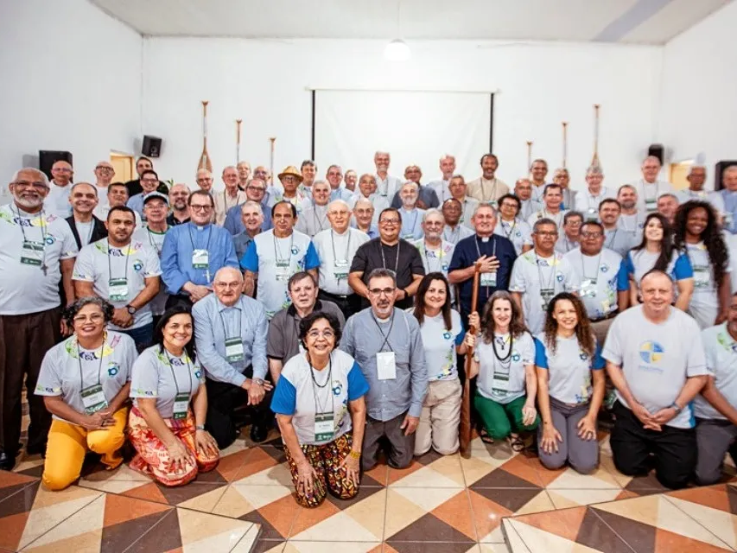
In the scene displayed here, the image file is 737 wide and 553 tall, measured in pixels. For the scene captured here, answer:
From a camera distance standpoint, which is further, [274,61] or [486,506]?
[274,61]

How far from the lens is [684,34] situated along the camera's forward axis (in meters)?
7.17

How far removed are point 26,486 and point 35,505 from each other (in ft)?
0.81

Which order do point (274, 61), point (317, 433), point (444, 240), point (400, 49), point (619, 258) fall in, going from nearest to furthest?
point (317, 433) → point (619, 258) → point (444, 240) → point (400, 49) → point (274, 61)

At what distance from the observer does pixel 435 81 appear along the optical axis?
25.9 ft

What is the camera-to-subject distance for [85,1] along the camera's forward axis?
678cm

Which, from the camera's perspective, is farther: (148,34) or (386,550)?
(148,34)

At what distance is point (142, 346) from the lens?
341 cm

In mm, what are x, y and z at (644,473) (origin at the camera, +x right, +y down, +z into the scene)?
(1638, 1167, 2775)

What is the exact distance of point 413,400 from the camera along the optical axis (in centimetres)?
296

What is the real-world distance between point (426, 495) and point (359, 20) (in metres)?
6.74

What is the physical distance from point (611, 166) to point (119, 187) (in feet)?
23.8

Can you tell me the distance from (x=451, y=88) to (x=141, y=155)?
5233 millimetres

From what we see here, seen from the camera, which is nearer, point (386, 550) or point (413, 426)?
point (386, 550)

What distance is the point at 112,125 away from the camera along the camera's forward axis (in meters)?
7.45

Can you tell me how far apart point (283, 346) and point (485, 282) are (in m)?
1.56

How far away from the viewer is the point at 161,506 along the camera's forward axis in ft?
8.19

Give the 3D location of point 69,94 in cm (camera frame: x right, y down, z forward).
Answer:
(-389, -237, 647)

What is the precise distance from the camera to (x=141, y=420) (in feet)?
9.44

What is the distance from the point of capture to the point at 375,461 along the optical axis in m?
2.98

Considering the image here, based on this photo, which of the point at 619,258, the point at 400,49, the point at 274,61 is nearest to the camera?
the point at 619,258

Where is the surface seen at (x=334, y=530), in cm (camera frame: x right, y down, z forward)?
(-16, 121, 230)

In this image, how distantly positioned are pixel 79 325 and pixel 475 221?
8.99 ft
